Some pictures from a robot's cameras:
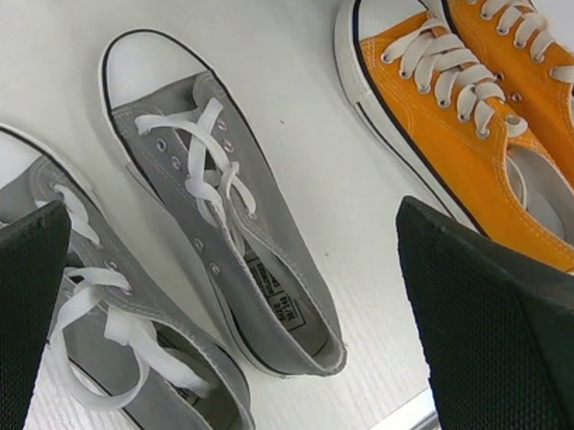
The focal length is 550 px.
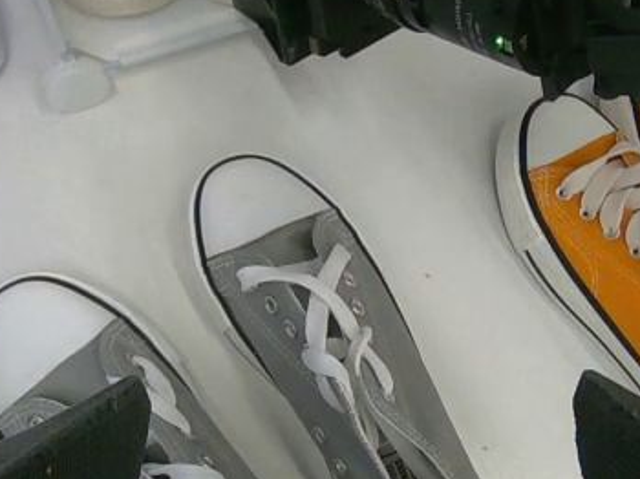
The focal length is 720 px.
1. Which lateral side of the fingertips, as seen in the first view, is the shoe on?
left
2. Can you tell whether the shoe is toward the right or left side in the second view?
right
